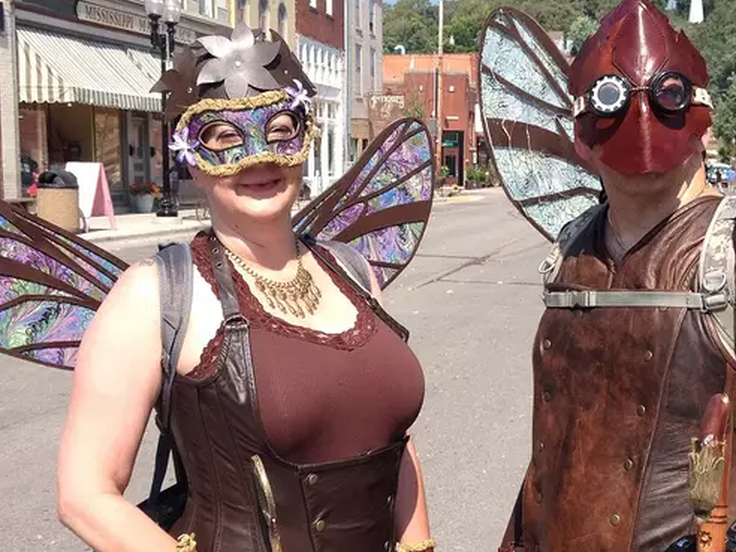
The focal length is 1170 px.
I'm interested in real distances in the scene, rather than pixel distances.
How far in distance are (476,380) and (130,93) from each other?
21286mm

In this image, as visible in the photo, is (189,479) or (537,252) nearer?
(189,479)

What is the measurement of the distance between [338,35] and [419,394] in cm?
4636

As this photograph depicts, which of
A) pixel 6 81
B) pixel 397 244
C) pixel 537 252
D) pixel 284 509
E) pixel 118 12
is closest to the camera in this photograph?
pixel 284 509

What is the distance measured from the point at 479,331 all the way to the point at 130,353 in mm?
9936

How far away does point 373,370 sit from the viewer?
6.79ft

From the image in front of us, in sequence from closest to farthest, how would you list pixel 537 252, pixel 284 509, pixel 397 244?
pixel 284 509
pixel 397 244
pixel 537 252

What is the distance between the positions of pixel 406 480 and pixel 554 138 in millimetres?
1126

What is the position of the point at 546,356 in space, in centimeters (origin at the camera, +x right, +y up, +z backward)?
(36, -16, -231)

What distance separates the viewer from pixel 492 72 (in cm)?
315

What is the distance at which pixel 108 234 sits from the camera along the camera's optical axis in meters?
22.8

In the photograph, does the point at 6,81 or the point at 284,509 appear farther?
the point at 6,81

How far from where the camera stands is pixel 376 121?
5052 cm

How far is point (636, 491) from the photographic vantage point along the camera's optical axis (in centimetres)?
207

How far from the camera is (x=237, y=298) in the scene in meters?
2.03

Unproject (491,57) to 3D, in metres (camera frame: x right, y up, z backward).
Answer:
(0.33, 0.59, -3.15)

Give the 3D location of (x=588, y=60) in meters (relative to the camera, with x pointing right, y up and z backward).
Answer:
(0.42, 0.41, -2.21)

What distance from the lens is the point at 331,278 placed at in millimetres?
2230

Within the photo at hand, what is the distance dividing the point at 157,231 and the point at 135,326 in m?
22.8

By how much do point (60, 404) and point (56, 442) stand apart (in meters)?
1.24

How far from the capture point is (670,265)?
2081mm

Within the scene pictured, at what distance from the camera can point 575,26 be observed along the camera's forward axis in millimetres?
31384

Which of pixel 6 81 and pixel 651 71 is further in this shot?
pixel 6 81
